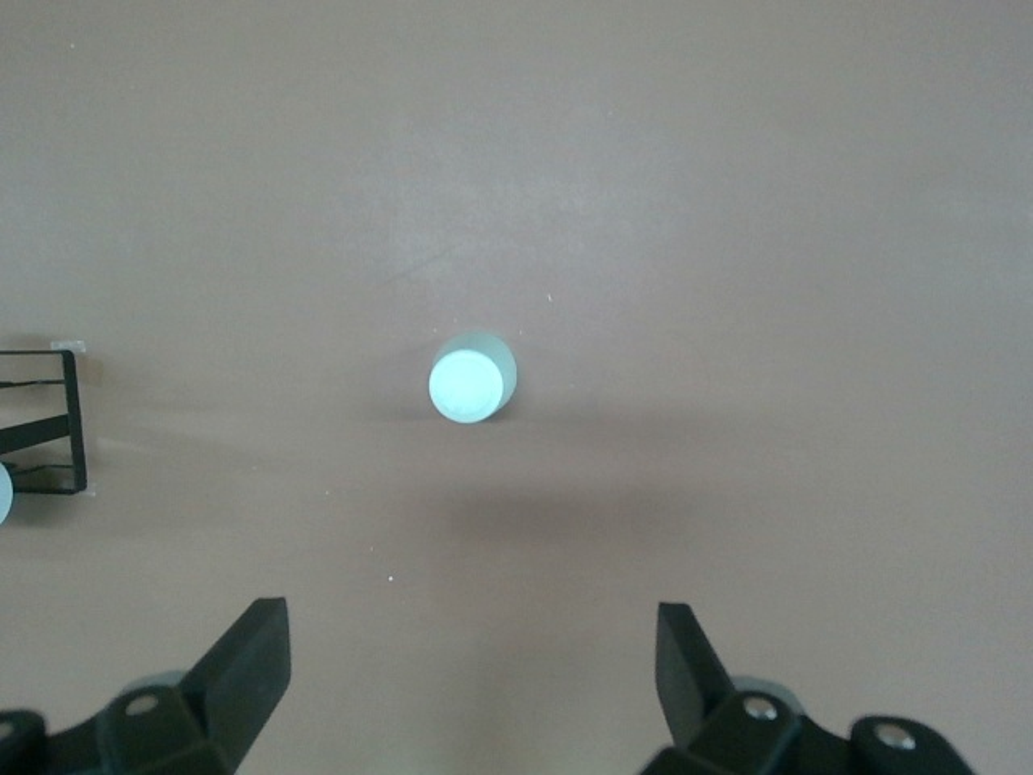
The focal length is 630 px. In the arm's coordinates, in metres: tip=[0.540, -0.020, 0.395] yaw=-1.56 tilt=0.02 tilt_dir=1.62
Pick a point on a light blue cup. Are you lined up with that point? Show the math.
Light blue cup: pixel (475, 364)
Spot straight below the gripper: (513, 404)
Offset right in the picture ≈ -0.027 m
Offset up in the picture ≈ 0.043 m
Picture right, in the arm's axes = (cos(yaw), sin(yaw)) = (cos(-1.56), sin(-1.56)) = (0.011, -1.000)
Picture up, in the arm's axes = (-sin(yaw), cos(yaw)) = (1.000, 0.011)
Move = offset right · picture right + offset up · picture up = -0.027 · (0.011, -1.000) + 0.043 · (1.000, 0.011) = (0.043, 0.027) m
New position = tip + move = (0.540, -0.020) + (0.043, 0.027) = (0.583, 0.007) m
Length of the move = √(0.043² + 0.027²) = 0.051 m
Lined up (within 0.02 m)? 0.051 ≥ 0.02, so no
